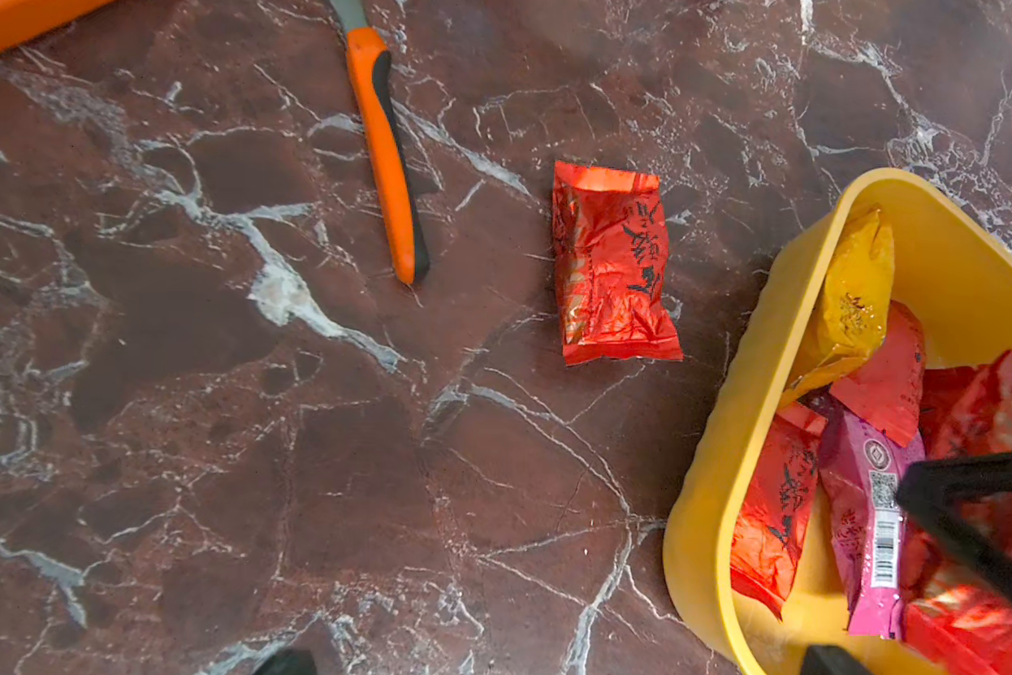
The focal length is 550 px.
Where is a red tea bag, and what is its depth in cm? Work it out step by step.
Position in the image: (609, 222)
Edge pixels: (602, 168), (623, 357)
Span in the image = sqrt((623 - 602)^2 + (357 - 168)^2) = 190 px
Real span: about 9.3 cm
Depth = focal length * real span / span in the image = 550 * 9.3 / 190 = 26.9 cm
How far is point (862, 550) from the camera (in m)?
0.254
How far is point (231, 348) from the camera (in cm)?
21.8
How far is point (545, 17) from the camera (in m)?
0.300
